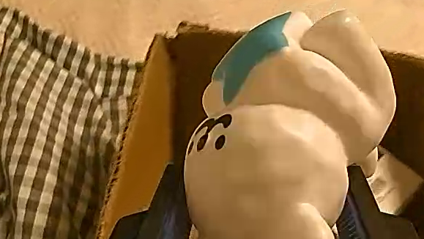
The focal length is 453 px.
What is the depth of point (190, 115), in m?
0.388
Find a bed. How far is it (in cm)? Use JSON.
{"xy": [45, 120], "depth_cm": 37.9}
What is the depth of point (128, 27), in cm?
53.5
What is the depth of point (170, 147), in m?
0.380
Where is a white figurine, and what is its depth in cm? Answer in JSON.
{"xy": [287, 149], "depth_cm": 9.0}
